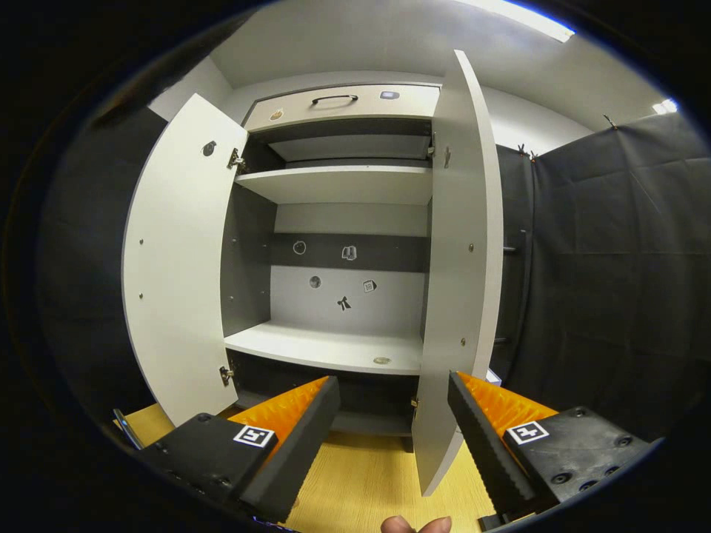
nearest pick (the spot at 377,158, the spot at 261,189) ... the spot at 261,189
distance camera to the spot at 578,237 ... 663 millimetres
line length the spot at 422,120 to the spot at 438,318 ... 483 millimetres
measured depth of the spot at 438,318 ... 315 millimetres
